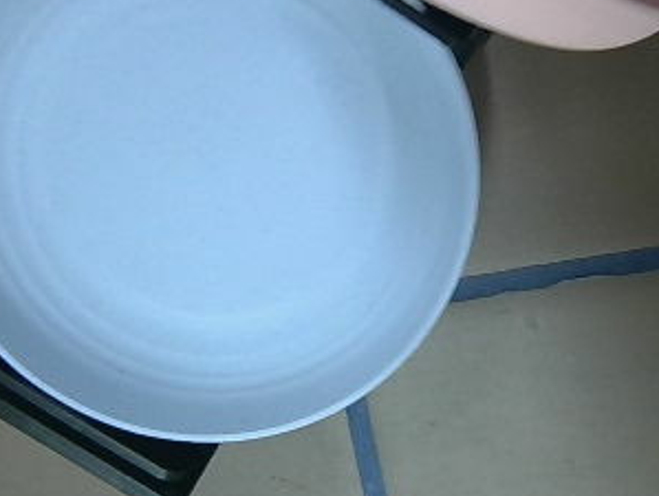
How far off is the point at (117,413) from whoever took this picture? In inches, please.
15.3 in
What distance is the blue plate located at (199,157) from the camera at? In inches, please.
16.3 in
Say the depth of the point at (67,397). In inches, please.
15.1 in
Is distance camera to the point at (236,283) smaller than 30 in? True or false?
True
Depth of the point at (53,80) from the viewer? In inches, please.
16.1 in
